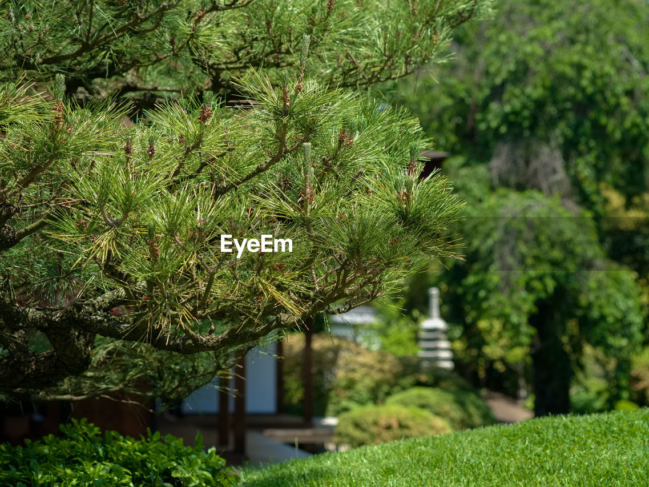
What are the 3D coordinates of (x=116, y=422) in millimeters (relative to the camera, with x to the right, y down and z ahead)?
(-1751, 1506, 5999)

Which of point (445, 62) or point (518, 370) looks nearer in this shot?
point (445, 62)

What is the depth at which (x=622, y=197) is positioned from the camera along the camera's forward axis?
11.8m

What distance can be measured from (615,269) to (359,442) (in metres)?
3.97

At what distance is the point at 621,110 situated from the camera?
9400 millimetres

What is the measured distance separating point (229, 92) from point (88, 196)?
5.74ft

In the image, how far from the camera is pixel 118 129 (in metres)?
2.63

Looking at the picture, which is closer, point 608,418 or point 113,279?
point 113,279

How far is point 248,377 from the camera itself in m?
11.7

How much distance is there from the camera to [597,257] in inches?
360

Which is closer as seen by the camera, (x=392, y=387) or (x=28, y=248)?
(x=28, y=248)

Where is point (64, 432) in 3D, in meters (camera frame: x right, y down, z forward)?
(-1.46, 1.06, 4.01)

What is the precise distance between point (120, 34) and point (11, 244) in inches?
41.7

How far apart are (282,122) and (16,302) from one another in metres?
1.47

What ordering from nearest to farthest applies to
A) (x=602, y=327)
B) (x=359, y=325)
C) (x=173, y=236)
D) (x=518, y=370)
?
(x=173, y=236)
(x=602, y=327)
(x=359, y=325)
(x=518, y=370)

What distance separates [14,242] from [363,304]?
4.50 ft

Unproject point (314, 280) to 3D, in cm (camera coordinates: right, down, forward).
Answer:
(-4, 14, 264)

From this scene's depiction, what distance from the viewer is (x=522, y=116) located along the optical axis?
9.60 m

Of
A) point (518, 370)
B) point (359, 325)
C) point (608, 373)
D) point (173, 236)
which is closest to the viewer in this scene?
point (173, 236)

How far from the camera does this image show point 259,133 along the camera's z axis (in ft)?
8.65

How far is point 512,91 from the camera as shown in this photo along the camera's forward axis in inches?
374

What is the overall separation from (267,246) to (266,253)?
0.13 ft

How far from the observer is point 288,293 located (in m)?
2.59
